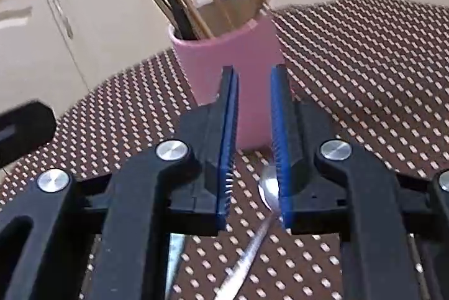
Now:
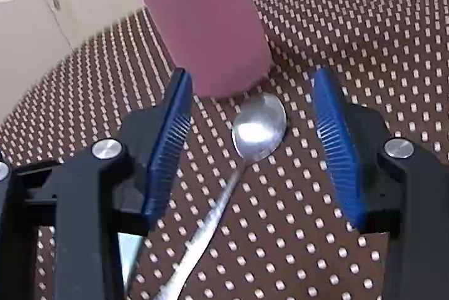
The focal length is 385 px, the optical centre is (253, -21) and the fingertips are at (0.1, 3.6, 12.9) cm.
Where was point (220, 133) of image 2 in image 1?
[247, 185]
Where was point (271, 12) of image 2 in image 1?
[296, 64]
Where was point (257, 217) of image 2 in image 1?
[285, 267]
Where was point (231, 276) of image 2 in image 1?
out of view
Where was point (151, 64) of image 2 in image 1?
[174, 105]
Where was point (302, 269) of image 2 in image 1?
out of view
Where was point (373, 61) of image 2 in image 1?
[395, 119]
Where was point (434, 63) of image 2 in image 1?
out of view
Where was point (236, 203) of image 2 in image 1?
[265, 253]
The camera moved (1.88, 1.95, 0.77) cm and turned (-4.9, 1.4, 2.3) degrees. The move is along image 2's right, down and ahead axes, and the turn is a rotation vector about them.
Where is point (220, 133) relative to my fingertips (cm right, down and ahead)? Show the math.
Same point in image 1: (247, 185)
Lens distortion: too large to triangulate
Depth ≈ 25.9 cm
Right of the camera ≈ -2.4 cm
Down from the camera ≈ 11.0 cm
From the fingertips = (right, down, depth) − fingertips = (-2.4, 11.0, 25.9) − (0.1, 3.6, 12.9) = (-2.5, 7.4, 13.0) cm
If I closed now, would that point be between the fingertips? no
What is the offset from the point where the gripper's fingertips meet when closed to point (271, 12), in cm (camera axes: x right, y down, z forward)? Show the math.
Same point in image 1: (296, 64)
Lens distortion: small
Without the rotation = (296, 64) rotated by (4.9, -1.4, -2.3) degrees = (289, 28)
Shift in x = 289 − 271 = 18 px
Pixels from centre = 289 − 253 = 36 px
Depth = (focal length × move right − pixels from centre × move ahead) / shift = (385 × 1.88 − 36 × 0.77) / 18 = (723.8 − 27.72) / 18 = 696.08 / 18 = 38.7 cm
Right of the camera = (x − centre x) × depth / focal length = (271 − 253) × 38.7 / 385 = 1.8 cm
Down from the camera = (y − centre y) × depth / focal length = (12 − (-21)) × 38.7 / 385 = 3.3 cm
From the fingertips = (right, down, depth) − fingertips = (1.8, 3.3, 38.7) − (0.1, 3.6, 12.9) = (1.7, -0.3, 25.8) cm
If I closed now, would that point be between the fingertips? no
